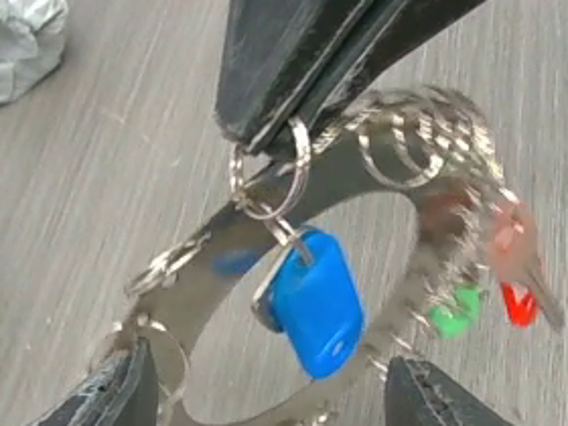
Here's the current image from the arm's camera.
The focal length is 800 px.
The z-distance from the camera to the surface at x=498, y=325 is 44 cm.
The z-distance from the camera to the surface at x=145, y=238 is 55 cm.
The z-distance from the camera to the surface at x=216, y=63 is 63 cm.
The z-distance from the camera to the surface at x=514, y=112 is 53 cm.
